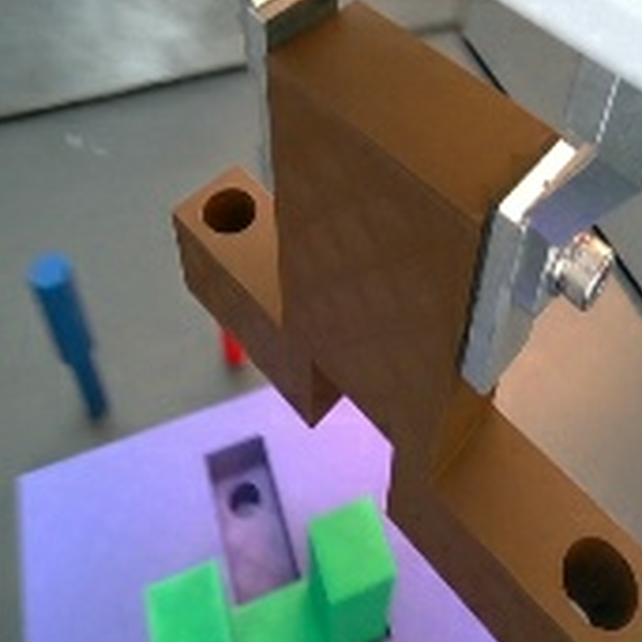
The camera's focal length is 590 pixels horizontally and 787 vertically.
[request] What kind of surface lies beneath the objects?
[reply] A plain grey surface.
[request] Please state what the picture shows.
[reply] The picture shows a brown block with holes held between metal gripper jaws above a purple base and a green piece.
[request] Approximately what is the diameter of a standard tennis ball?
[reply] About 6.7 centimetres.
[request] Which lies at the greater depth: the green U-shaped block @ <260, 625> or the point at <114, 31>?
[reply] point at <114, 31>
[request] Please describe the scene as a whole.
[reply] A metal gripper holds a brown part with a hole in each of its two arms. Below it is a purple base with a rectangular recess, and a green piece with raised ends sits on it. A blue peg and a small red object stand in the background on a grey surface.
